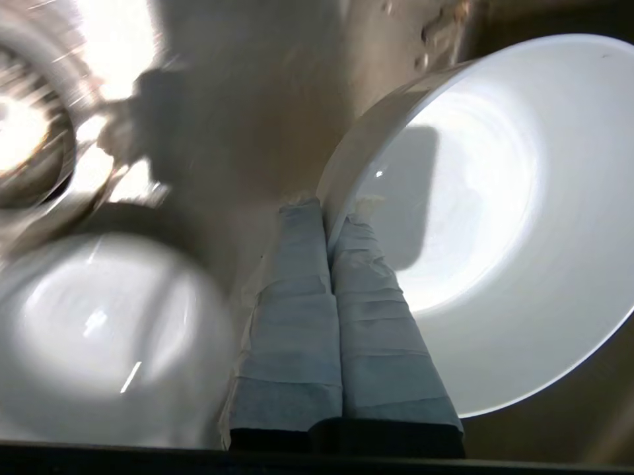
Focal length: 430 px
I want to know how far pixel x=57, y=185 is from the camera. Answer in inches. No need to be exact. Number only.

8

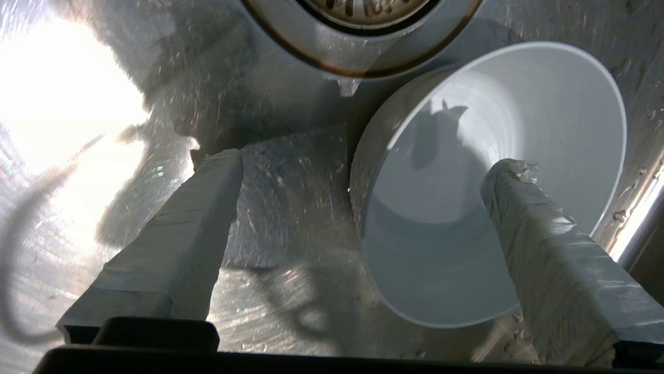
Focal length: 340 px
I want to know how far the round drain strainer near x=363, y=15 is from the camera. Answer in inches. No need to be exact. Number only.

5

